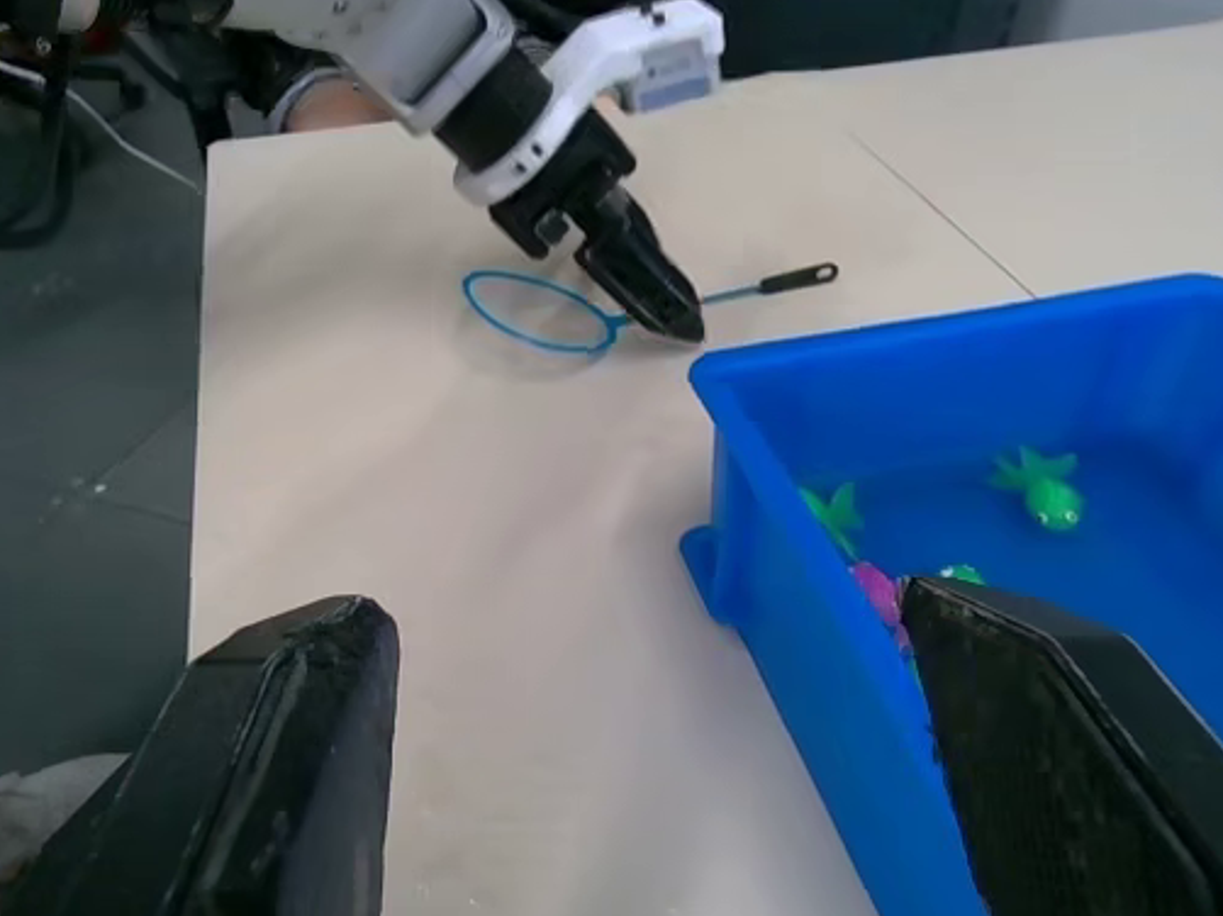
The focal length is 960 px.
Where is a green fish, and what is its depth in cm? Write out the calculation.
Pixel: (1056, 503)
Endpoints: (992, 484), (1076, 493)
Apparent span = √((1076 - 992)² + (493 - 484)²) = 84 px
Physical span ≈ 2.9 cm
Depth = focal length · physical span / apparent span = 960 · 2.9 / 84 = 33.1 cm
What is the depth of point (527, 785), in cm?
28.8
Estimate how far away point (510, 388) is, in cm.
42.2
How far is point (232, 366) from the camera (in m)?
0.43
